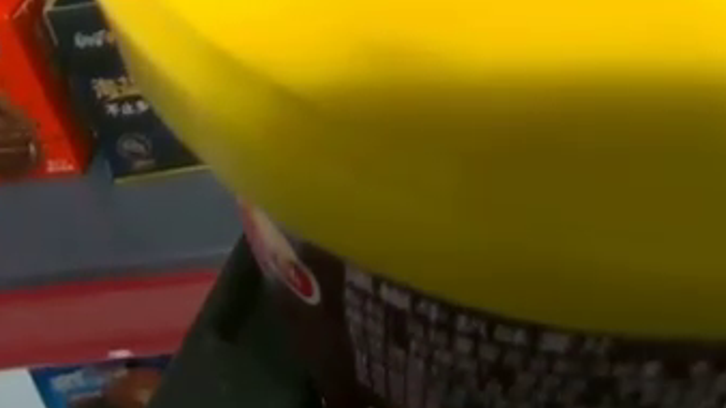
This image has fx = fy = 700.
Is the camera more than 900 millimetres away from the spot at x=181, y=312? No.
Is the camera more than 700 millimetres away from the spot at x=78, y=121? No.
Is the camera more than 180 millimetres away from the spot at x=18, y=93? Yes.
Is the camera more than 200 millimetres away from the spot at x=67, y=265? Yes.
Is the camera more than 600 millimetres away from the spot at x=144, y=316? No.
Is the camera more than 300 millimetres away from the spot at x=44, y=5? Yes.
